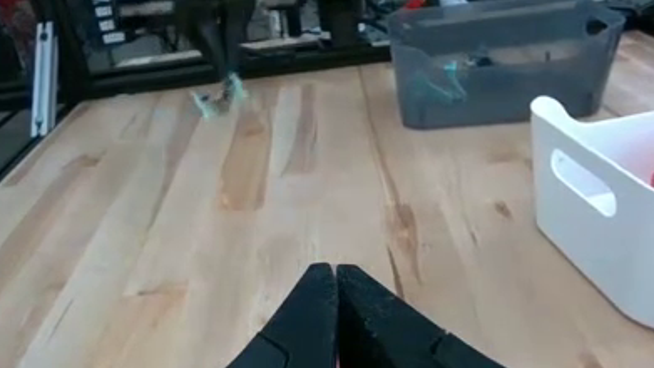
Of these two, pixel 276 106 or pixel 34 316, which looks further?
pixel 276 106

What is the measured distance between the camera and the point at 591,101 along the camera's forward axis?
0.498m

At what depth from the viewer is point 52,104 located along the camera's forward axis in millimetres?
649

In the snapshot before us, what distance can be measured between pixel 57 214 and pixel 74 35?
1.117ft

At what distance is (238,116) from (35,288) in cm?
30.4

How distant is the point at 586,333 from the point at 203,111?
1.536 ft

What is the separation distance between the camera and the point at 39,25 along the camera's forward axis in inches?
26.33

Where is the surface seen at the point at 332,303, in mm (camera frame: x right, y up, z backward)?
(1, -19, -86)

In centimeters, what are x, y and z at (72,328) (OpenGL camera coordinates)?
(-15.6, -8.9, -32.2)

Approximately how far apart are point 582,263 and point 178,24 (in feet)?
1.251

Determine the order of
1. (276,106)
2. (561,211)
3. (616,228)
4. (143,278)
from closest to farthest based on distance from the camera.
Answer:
(616,228), (561,211), (143,278), (276,106)

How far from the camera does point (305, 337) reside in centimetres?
7.4

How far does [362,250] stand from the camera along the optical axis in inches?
14.35

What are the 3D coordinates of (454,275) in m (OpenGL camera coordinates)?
(0.076, -0.055, -0.333)

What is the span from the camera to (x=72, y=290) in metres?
0.355

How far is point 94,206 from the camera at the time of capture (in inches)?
17.88

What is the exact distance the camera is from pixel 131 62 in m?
0.759

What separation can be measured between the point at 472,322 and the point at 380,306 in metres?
0.230

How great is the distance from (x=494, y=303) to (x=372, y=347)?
24.9cm

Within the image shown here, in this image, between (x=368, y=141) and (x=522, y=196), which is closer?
(x=522, y=196)

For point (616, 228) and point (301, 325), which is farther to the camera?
point (616, 228)

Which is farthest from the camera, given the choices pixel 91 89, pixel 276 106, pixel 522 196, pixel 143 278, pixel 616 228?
pixel 91 89

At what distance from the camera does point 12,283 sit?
36.7cm
